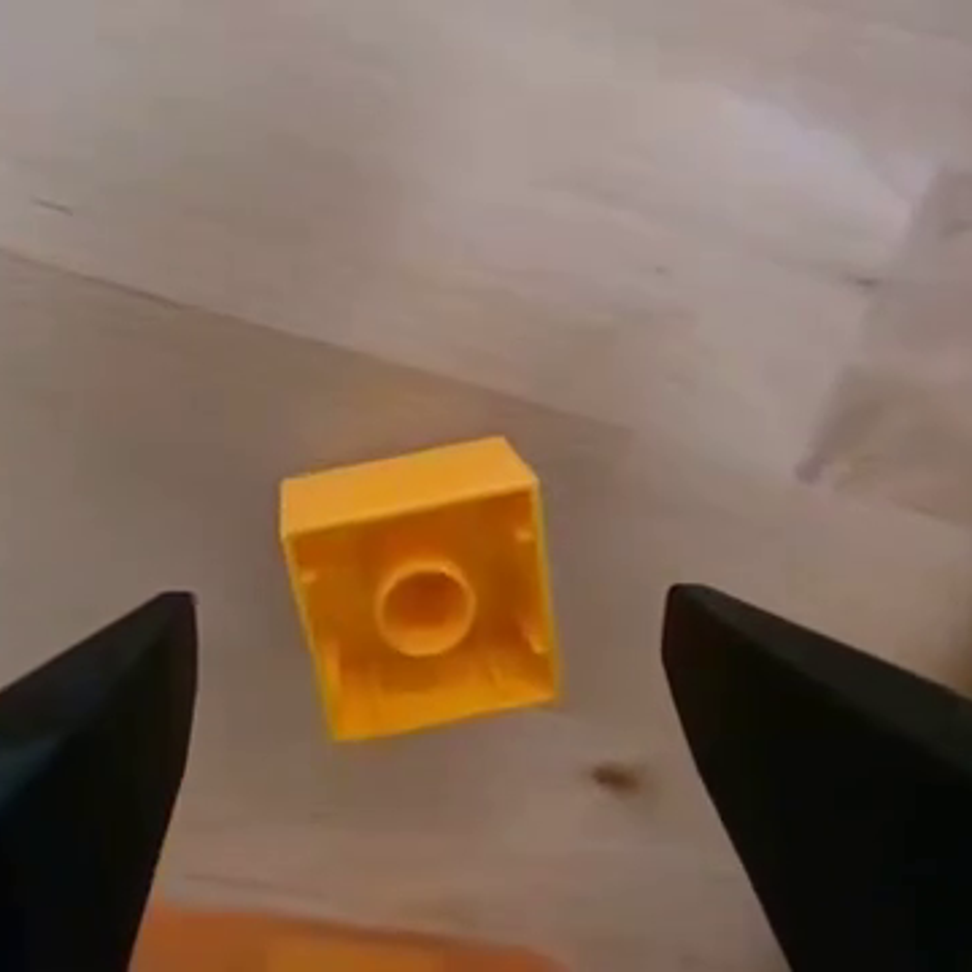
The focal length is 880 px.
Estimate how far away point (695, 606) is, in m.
0.098
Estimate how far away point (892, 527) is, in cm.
14.1
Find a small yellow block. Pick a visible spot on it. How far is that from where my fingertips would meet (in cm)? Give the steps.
Where the fingertips would meet: pixel (442, 637), depth ≈ 10.9 cm
Small yellow block: pixel (411, 527), depth ≈ 11.2 cm
Ahead = object depth − fingertip depth = 11.2 − 10.9 = 0.3 cm
Right of the fingertips ≈ -0.4 cm
Down from the fingertips ≈ -1.3 cm
Straight-line distance = √(ahead² + right² + down²) = √(0.3² + (-0.4)² + (-1.3)²) = 1.4 cm
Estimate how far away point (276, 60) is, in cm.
11.3
